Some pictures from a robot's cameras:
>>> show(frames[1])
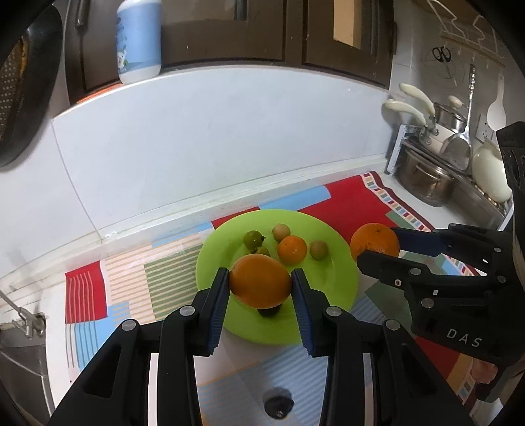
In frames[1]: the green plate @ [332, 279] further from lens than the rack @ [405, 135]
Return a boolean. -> false
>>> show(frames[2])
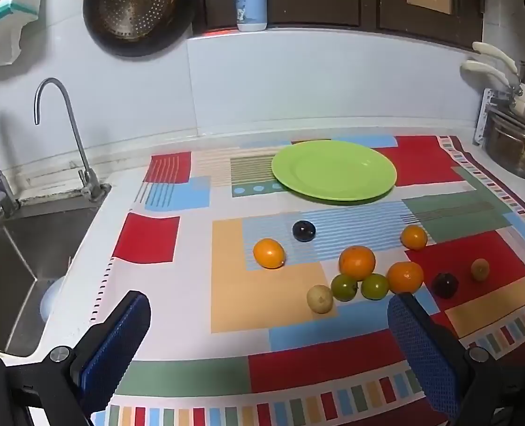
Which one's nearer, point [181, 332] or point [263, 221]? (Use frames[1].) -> point [181, 332]
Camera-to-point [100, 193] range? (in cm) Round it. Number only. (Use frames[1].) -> 21
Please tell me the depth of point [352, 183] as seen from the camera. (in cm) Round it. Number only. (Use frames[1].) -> 43
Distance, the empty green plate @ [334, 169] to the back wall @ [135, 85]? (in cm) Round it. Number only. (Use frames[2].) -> 42
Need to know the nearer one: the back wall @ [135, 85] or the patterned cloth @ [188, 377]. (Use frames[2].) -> patterned cloth
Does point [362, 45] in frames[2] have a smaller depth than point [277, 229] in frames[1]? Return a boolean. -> false
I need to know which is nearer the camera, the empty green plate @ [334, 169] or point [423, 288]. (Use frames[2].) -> point [423, 288]
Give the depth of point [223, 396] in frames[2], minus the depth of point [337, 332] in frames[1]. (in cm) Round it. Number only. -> 14
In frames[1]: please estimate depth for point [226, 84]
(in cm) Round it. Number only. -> 21
